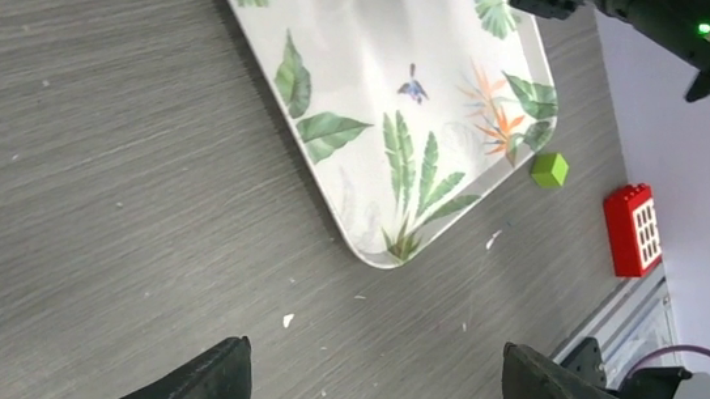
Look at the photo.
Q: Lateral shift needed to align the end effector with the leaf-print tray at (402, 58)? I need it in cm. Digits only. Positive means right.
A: 1.7
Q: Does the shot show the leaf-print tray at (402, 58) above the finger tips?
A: yes
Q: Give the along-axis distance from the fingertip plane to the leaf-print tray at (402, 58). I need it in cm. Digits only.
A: 33.7
